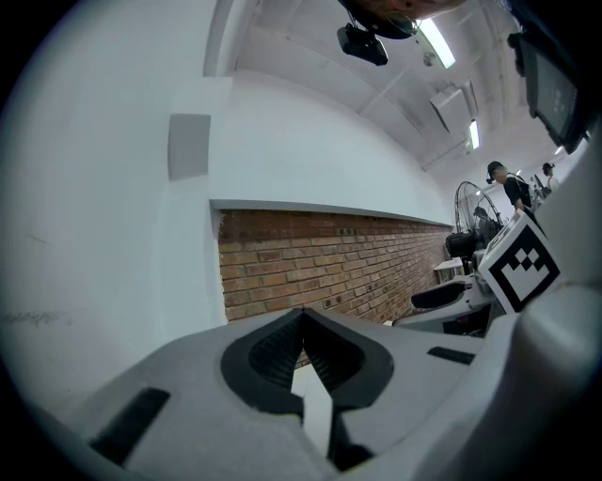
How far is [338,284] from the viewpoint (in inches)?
31.61

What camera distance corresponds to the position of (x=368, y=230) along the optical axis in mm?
1067

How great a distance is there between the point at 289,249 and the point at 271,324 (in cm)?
65.5

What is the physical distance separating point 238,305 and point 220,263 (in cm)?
20.1

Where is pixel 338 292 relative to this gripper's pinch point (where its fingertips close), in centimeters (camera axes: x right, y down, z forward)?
(20.6, 25.8, 67.6)

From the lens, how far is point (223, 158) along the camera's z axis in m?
0.55

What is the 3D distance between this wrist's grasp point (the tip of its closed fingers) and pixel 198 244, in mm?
428

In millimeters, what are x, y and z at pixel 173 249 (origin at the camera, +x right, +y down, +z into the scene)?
(-387, 30, 342)

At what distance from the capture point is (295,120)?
86.9 cm

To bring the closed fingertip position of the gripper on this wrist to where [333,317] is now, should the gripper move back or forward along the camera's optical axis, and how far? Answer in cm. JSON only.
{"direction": "back", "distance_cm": 1.9}

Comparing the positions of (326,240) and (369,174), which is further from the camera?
(369,174)

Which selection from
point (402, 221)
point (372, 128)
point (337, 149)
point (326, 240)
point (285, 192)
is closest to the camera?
point (285, 192)

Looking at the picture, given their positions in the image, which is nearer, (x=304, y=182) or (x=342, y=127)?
(x=304, y=182)

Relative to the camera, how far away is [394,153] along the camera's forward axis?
5.639 feet

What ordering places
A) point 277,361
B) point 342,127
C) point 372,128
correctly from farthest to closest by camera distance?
point 372,128 > point 342,127 > point 277,361

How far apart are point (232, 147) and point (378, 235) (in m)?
1.20

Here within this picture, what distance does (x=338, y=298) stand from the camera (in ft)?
2.54

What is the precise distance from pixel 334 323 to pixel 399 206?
1455 millimetres

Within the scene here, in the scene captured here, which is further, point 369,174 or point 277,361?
point 369,174

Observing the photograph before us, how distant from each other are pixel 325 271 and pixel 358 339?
0.75 m

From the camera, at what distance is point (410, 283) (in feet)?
3.82

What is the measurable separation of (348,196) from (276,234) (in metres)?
0.50

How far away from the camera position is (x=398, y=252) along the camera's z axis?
1.19m

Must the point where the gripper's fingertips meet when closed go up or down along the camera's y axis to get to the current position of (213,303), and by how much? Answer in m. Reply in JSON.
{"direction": "down", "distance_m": 0.161}

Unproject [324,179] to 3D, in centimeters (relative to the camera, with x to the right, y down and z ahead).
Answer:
(13.1, -34.9, 78.2)

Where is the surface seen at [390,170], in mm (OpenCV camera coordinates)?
(1014, -789, 1359)

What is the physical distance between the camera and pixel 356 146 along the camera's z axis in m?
1.14
